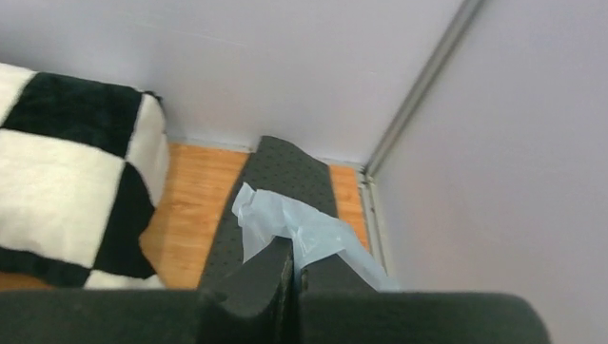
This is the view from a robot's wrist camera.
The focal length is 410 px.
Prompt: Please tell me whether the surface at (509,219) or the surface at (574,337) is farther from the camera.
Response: The surface at (509,219).

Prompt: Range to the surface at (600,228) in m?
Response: 0.407 metres.

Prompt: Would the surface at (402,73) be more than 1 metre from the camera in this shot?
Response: No.

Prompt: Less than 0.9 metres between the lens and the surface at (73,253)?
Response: Yes.

